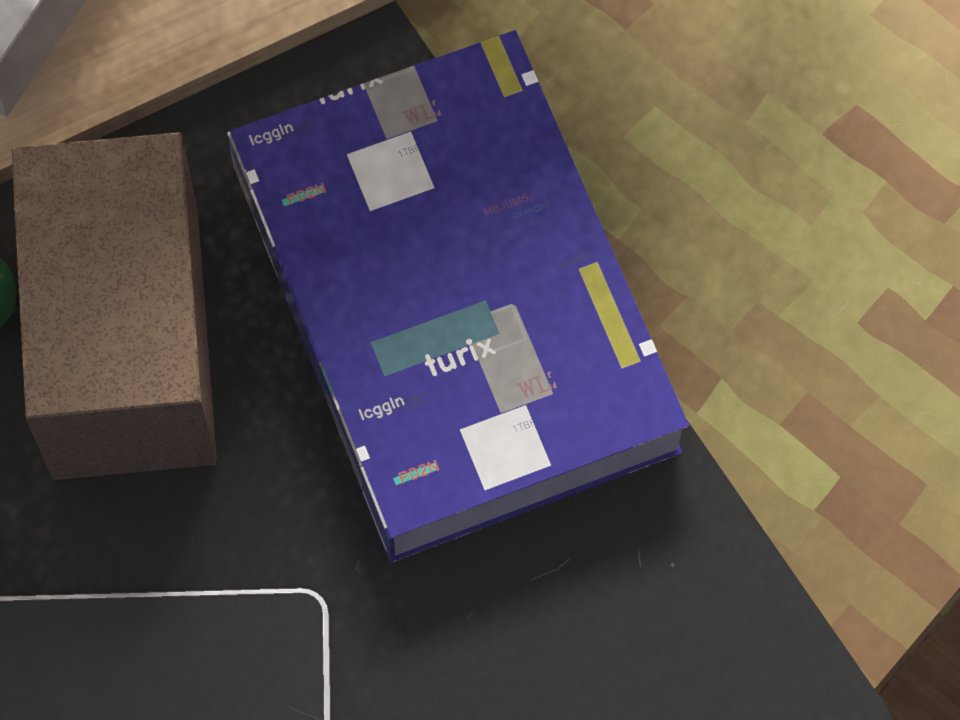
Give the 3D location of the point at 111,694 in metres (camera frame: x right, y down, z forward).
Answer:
(-0.141, 0.128, 1.118)

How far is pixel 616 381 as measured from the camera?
44.59 inches

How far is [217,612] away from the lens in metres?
1.129

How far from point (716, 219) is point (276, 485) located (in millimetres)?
210

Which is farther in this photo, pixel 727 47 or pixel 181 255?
pixel 727 47

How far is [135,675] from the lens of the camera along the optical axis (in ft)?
3.675

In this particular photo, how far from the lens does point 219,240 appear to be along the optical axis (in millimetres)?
1189

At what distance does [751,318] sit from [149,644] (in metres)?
0.274

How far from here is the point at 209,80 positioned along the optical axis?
120.6 cm

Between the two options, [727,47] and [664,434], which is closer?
[664,434]

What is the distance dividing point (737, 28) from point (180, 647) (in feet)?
1.143

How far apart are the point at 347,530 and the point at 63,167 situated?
0.179 meters

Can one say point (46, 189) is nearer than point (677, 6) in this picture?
Yes

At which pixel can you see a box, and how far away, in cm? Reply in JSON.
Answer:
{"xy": [112, 306], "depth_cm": 109.4}

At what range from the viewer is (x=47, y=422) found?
1087 millimetres

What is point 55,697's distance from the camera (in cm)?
111.7

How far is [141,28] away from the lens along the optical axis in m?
1.206

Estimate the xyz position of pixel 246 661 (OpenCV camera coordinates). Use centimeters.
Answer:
(-9.0, 11.6, 112.2)
